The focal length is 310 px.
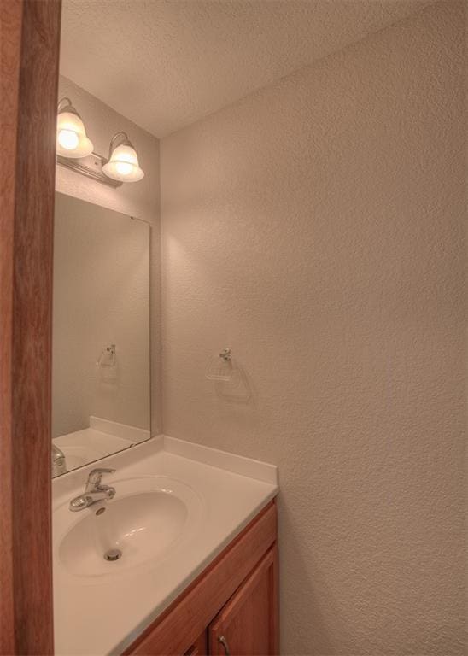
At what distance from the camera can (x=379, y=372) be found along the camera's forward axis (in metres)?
1.02

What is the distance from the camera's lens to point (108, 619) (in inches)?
25.6

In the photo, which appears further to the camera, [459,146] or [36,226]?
[459,146]

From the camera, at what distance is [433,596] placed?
36.9 inches

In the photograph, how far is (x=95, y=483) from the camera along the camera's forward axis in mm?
1108

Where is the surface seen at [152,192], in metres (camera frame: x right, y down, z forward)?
(-0.41, -0.67, 1.52)

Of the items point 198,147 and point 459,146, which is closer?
point 459,146

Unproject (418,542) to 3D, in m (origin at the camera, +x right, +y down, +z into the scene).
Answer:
(0.58, 0.67, 0.96)

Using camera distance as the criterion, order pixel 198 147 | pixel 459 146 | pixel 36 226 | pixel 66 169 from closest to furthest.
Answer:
pixel 36 226
pixel 459 146
pixel 66 169
pixel 198 147

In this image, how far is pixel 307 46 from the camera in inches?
41.9

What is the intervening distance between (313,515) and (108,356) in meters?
1.04

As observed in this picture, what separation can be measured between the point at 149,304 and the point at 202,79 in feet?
3.13

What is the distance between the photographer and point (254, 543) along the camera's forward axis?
104cm

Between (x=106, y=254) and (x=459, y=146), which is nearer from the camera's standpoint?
(x=459, y=146)

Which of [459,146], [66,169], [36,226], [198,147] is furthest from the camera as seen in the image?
[198,147]

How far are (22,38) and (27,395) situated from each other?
0.39 m

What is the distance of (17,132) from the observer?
33cm

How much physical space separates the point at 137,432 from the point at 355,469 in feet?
3.13

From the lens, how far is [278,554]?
1198mm

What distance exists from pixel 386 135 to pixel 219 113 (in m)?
0.74

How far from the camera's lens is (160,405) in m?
1.55

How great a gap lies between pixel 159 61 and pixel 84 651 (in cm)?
167

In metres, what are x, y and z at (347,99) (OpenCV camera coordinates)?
(0.39, -0.80, 1.06)
